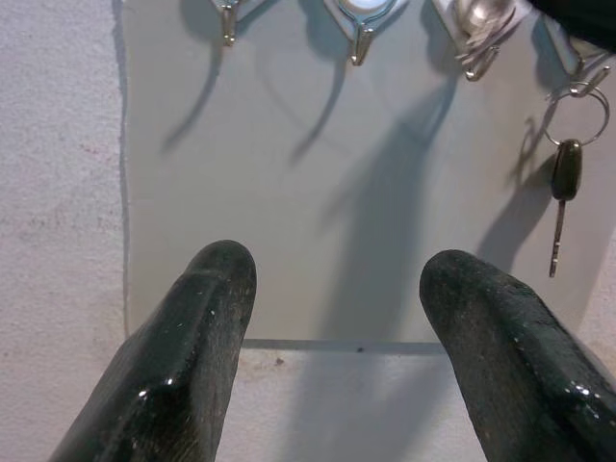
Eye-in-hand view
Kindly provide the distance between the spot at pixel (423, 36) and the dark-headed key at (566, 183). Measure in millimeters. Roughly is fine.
111 mm.
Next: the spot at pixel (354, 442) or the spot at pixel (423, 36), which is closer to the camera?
The spot at pixel (423, 36).
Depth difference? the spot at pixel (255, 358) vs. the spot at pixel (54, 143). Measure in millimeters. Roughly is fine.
56 mm.
